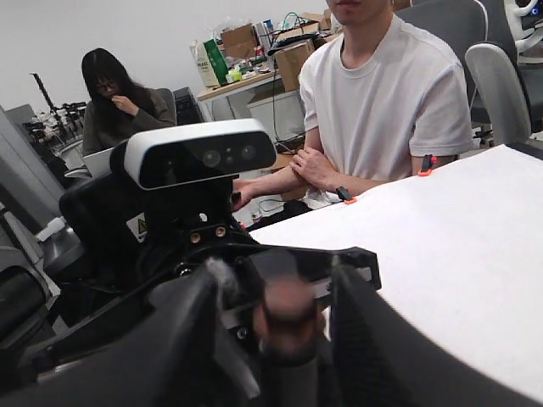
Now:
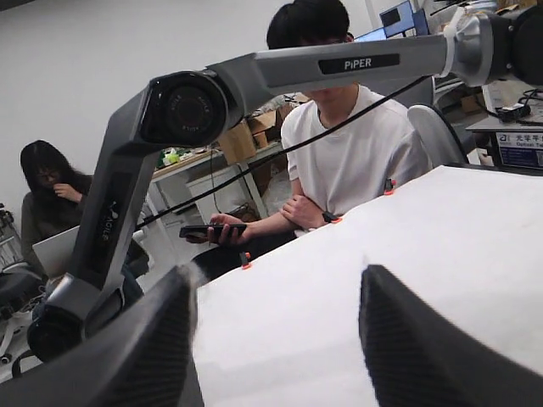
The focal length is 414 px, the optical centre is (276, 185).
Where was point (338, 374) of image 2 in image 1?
out of view
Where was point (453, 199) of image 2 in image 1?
[498, 204]
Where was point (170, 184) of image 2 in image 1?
[236, 101]
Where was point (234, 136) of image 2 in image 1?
[294, 60]
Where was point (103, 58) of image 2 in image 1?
out of view
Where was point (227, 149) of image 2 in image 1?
[286, 74]
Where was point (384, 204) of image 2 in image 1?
[412, 190]
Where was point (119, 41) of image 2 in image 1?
out of view
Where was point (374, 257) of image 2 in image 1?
hidden
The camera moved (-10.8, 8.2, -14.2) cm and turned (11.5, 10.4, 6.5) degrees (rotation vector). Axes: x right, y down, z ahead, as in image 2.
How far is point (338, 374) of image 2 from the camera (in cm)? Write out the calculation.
Match in image 1: out of view, so can't triangulate
Depth by eye ≈ 41.3 cm
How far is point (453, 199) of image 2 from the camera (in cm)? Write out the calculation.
Match in image 1: (498, 204)
Lens distortion: small
With the camera's turn undone = (498, 204) rotated by (-11.5, -10.4, -6.5) degrees = (418, 264)
Disparity in y = 264 − 199 = 65 px
Pixels from centre = 264 − 185 = 79 px
Depth = (focal length × move down − pixels from centre × move ahead) / disparity = (414 × 8.2 − 79 × (-14.2)) / 65 = (3394.8 − (-1121.8)) / 65 = 4516.6 / 65 = 69.5 cm
